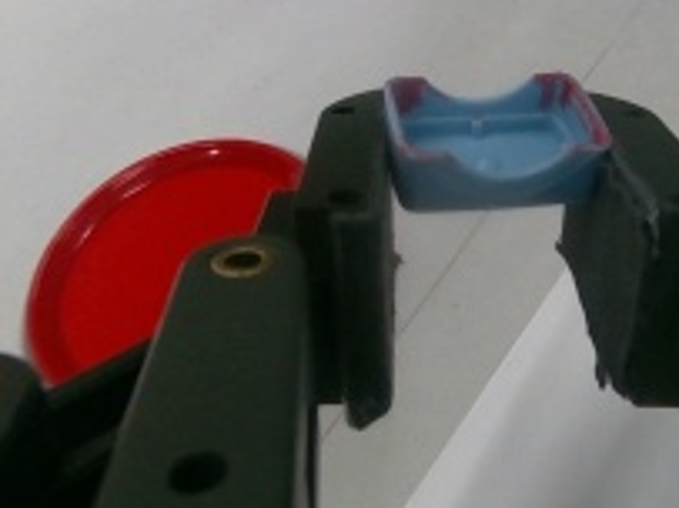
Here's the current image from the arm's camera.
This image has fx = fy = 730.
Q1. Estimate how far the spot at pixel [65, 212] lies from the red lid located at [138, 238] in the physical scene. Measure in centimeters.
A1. roughly 4.2 cm

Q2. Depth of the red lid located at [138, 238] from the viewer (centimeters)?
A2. Maybe 18.6 cm.

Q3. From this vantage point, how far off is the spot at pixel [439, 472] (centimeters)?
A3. Looks like 14.7 cm.

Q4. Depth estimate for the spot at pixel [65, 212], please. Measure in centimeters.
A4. Estimated at 21.6 cm.

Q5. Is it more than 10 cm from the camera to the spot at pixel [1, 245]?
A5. yes

